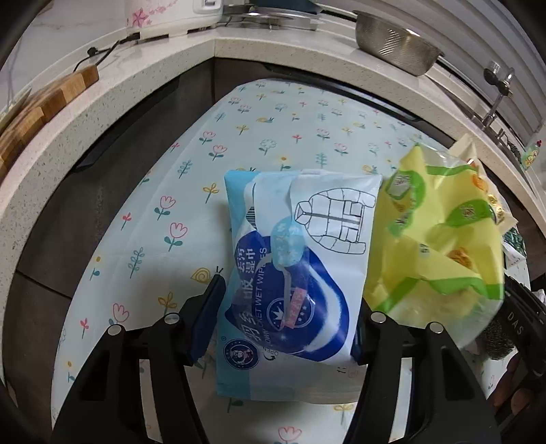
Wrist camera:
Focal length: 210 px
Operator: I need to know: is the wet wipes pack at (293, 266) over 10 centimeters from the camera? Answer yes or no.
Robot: No
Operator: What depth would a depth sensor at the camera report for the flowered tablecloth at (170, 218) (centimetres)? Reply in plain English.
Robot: The distance between the lens and the flowered tablecloth at (170, 218) is 15.2 centimeters.
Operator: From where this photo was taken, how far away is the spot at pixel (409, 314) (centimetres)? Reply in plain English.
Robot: Relative to the camera, the spot at pixel (409, 314) sits at a depth of 9.2 centimeters.
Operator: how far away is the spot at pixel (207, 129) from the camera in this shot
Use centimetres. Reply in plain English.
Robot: From the viewpoint of this photo, the spot at pixel (207, 129) is 21.8 centimeters away.
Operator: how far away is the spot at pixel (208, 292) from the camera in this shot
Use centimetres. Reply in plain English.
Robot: The distance between the lens and the spot at pixel (208, 292) is 9.3 centimeters.
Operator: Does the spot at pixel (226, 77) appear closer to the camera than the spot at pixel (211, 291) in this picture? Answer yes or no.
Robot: No
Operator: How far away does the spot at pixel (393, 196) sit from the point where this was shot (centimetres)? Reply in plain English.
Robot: The camera depth at the spot at pixel (393, 196) is 12.2 centimeters.
